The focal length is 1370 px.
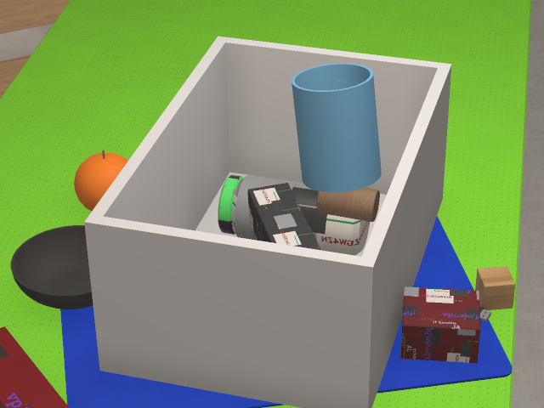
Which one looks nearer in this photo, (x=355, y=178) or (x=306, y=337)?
(x=306, y=337)

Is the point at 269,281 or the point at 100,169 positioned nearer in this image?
the point at 269,281

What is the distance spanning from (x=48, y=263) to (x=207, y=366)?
258mm

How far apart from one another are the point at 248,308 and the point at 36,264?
0.309 metres

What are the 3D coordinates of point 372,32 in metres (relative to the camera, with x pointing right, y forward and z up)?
(0.140, 1.899, 0.238)

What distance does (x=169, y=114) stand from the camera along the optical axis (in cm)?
136.2

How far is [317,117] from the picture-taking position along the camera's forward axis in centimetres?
133.1

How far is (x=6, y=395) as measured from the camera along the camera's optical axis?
3.983ft

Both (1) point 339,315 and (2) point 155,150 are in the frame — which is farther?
(2) point 155,150

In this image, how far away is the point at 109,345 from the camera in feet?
4.182

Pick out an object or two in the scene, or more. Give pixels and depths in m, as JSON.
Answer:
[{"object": "block", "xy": [495, 287], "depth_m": 1.351}, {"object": "mug", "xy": [337, 127], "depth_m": 1.330}]

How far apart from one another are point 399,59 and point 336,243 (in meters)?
0.212

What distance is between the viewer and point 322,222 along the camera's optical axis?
1407 mm

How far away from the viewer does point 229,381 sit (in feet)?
4.121

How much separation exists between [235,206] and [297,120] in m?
0.130

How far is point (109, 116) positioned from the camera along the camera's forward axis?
1.709 metres

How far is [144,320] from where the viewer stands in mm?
1245

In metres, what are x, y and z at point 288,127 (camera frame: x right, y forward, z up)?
(0.019, 1.530, 0.085)
